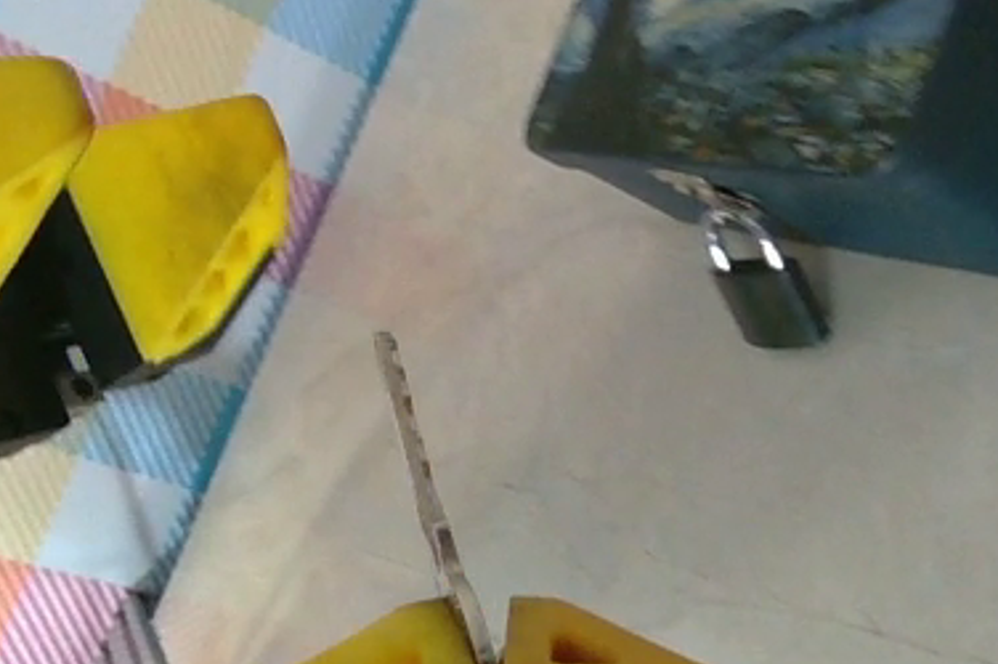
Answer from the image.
[request] How long does the padlock measure from end to end?
[reply] 5.0 cm
